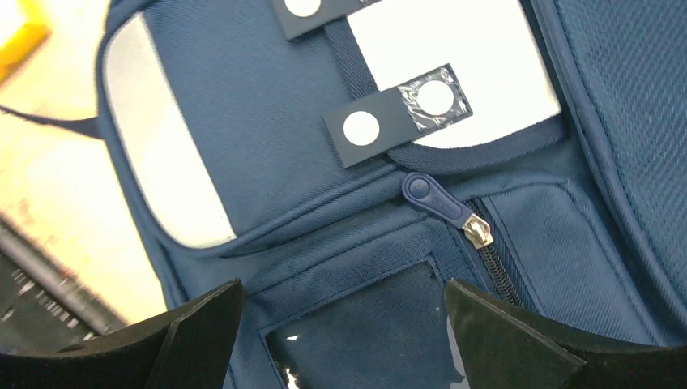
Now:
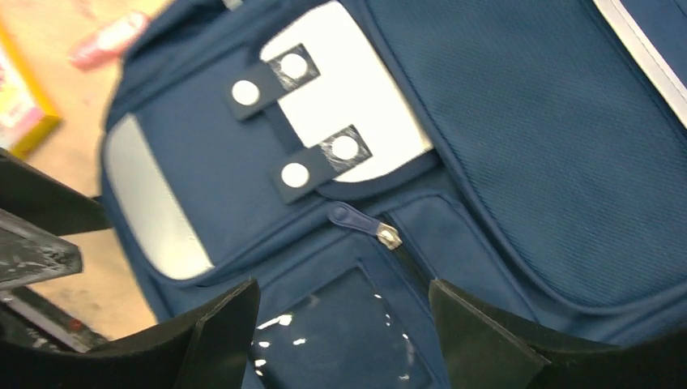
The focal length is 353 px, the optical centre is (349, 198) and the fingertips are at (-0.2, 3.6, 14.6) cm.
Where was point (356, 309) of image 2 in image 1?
[416, 315]
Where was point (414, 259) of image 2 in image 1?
[506, 266]
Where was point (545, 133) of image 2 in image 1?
out of view
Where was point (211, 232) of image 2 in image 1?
[237, 192]
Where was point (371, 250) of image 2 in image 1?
[449, 244]
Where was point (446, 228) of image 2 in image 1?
[561, 231]
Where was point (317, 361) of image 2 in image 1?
[359, 369]
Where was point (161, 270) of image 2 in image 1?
[169, 233]
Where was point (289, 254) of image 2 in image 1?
[339, 233]
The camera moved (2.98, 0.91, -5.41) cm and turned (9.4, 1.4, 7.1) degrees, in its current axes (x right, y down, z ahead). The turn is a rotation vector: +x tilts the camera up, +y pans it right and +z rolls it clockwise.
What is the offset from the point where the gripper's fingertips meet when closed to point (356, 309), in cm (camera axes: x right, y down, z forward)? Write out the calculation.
Match in image 1: (416, 315)
Lens distortion: small
Without the rotation = (416, 315) rotated by (-9.4, -1.4, -7.1) degrees = (430, 373)
Parallax in x = 430 - 356 = 74 px
Pixels from centre = 430 - 349 = 81 px
Depth = (focal length · move right - pixels from centre · move ahead) / parallax = (353 · 2.98 - 81 · (-5.41)) / 74 = (1051.94 - (-438.21)) / 74 = 1490.15 / 74 = 20.1 cm
Right of the camera = (x - centre x) · depth / focal length = (356 - 349) · 20.1 / 353 = 0.4 cm
Down from the camera = (y - centre y) · depth / focal length = (309 - 198) · 20.1 / 353 = 6.3 cm
Offset = (right, down, depth) - fingertips = (0.4, 6.3, 20.1) - (-0.2, 3.6, 14.6) = (0.6, 2.7, 5.5) cm
Would closing now pinch that exact spot? no
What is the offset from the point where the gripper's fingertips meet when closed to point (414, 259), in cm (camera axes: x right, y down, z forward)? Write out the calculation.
Match in image 1: (506, 266)
Lens distortion: small
Without the rotation = (506, 266) rotated by (-9.4, -1.4, -7.1) degrees = (513, 307)
Parallax in x = 513 - 414 = 99 px
Pixels from centre = 513 - 349 = 164 px
Depth = (focal length · move right - pixels from centre · move ahead) / parallax = (353 · 2.98 - 164 · (-5.41)) / 99 = (1051.94 - (-887.24)) / 99 = 1939.18 / 99 = 19.6 cm
Right of the camera = (x - centre x) · depth / focal length = (414 - 349) · 19.6 / 353 = 3.6 cm
Down from the camera = (y - centre y) · depth / focal length = (259 - 198) · 19.6 / 353 = 3.4 cm
Offset = (right, down, depth) - fingertips = (3.6, 3.4, 19.6) - (-0.2, 3.6, 14.6) = (3.8, -0.2, 5.0) cm
Would closing now pinch that exact spot? no
